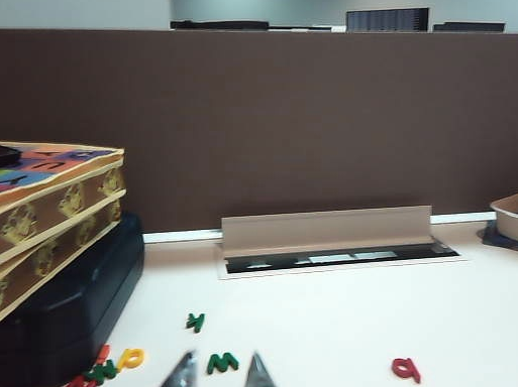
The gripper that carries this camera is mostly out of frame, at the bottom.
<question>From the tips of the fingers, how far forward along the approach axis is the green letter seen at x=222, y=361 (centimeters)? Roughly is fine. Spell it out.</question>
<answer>Twenty-six centimetres</answer>
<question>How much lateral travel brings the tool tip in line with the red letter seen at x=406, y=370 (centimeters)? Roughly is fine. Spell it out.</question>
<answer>Fifteen centimetres right</answer>
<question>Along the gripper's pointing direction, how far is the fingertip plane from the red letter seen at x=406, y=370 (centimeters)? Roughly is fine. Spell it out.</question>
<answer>Twenty-five centimetres</answer>
